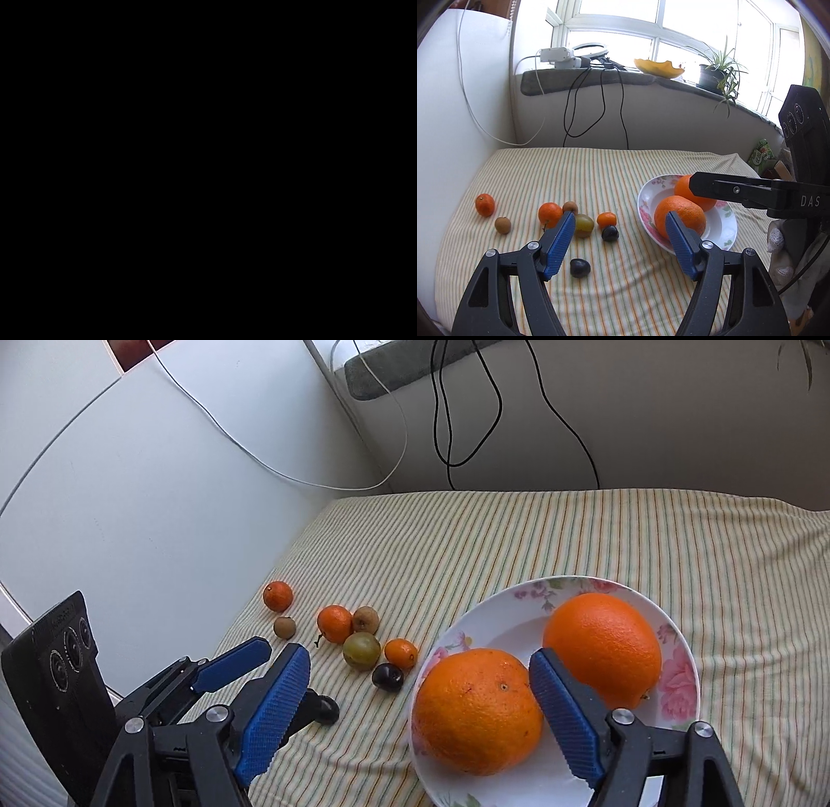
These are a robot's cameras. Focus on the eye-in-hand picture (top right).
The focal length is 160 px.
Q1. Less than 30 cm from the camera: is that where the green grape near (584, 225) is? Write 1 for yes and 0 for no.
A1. 1

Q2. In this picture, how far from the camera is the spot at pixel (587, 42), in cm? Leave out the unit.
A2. 86.7

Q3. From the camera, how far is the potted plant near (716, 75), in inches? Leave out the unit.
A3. 16.8

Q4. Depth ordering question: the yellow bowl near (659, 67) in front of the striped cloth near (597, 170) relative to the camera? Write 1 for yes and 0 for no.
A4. 0

